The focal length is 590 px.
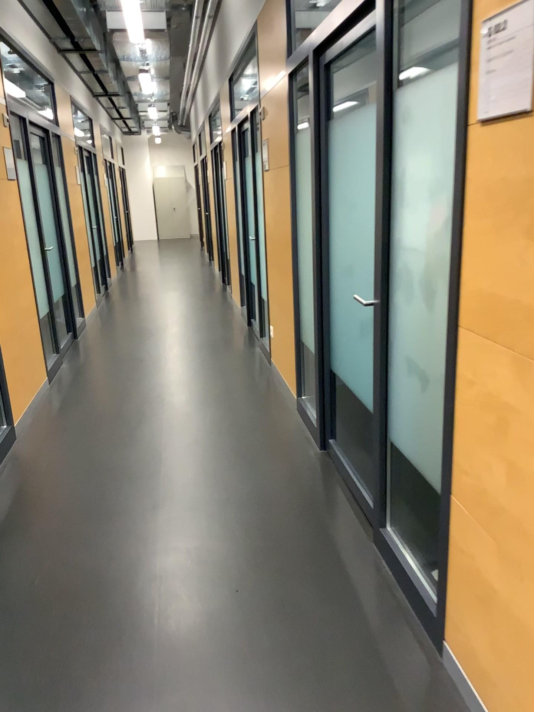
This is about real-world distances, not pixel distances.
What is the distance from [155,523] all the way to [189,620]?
0.67 m

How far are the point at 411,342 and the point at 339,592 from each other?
0.96 metres

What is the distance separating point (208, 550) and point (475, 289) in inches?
62.6

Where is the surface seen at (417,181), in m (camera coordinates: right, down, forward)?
(0.48, -0.53, 1.85)

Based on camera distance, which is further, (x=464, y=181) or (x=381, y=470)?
(x=381, y=470)

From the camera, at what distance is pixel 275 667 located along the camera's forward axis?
1836 mm

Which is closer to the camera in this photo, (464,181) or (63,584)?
(464,181)

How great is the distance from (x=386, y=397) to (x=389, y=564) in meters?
0.63

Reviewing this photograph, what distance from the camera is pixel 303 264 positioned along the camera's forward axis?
3.18 meters

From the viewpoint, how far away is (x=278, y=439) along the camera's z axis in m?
3.50

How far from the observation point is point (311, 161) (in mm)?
2936

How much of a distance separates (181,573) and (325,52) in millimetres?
2357

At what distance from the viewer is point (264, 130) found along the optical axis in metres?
4.02

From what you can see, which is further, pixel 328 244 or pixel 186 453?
pixel 186 453

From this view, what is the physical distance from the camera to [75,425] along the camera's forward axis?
150 inches

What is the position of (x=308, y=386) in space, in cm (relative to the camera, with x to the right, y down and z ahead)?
(25, 22, 345)

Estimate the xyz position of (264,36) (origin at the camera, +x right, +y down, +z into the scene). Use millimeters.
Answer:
(-11, -2052, 3875)

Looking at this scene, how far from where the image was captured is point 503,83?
1.24 meters

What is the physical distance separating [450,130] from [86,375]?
12.8 feet

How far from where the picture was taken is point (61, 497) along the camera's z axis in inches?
114

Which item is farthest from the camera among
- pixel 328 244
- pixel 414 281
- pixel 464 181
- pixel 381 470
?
pixel 328 244

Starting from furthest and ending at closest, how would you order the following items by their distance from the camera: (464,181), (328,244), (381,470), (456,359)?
(328,244), (381,470), (456,359), (464,181)

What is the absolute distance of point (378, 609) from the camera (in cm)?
207
